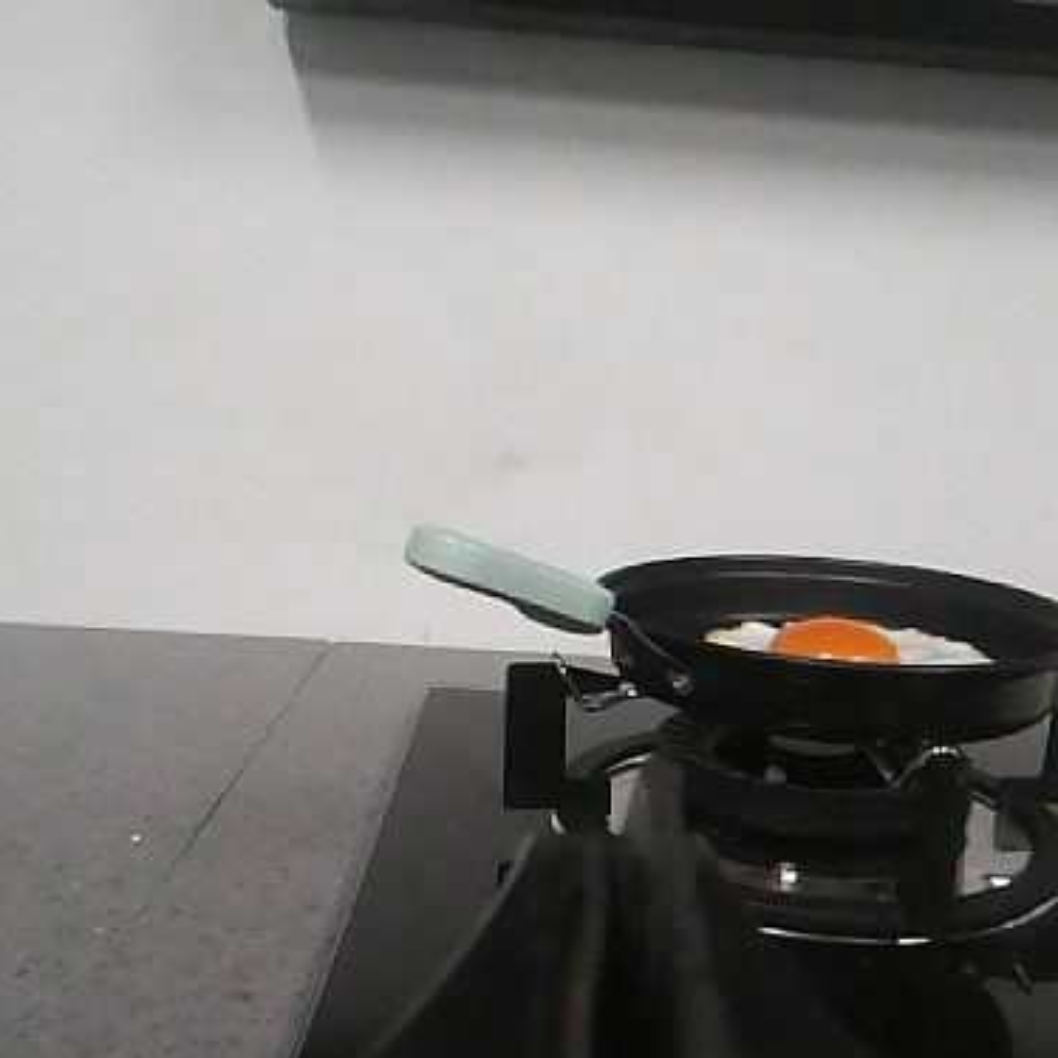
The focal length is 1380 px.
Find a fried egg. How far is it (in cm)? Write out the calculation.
Position in the image: (838, 635)
Edge pixels: (708, 628), (976, 649)
Size in pixels = √((976 − 708)² + (649 − 628)²) = 269 px
Physical size ≈ 9.4 cm
Depth = focal length × physical size ÷ size in pixels = 1380 × 9.4 ÷ 269 = 48.2 cm
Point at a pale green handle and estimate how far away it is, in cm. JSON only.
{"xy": [555, 595], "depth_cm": 38.9}
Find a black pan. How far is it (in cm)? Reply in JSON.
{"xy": [951, 700], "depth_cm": 39.3}
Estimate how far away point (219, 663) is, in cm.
68.9
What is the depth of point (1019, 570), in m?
0.75
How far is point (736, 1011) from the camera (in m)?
0.08
